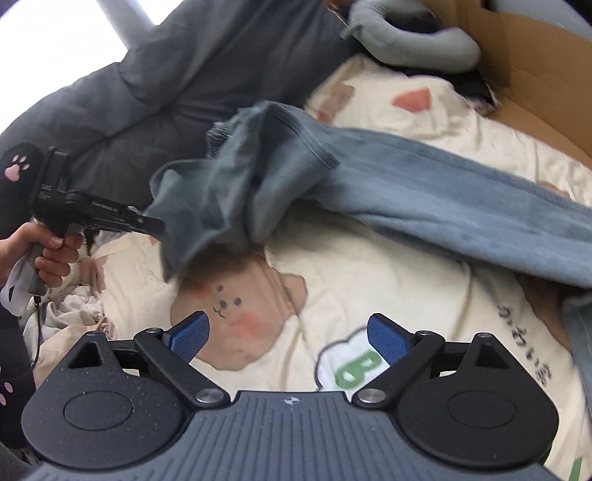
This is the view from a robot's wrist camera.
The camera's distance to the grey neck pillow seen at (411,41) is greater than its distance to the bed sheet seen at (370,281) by 8.2 centimeters.
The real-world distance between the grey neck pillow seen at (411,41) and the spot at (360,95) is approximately 16.3 centimeters.
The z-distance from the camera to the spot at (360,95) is 46.8 centimeters.
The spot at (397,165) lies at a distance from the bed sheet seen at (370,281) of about 18.7 centimeters.
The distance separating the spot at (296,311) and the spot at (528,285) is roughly 26.7 centimeters.
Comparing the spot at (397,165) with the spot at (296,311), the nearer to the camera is the spot at (296,311).
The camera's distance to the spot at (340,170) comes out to 35.8 centimeters.
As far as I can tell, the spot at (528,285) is 20.9 centimeters from the camera.
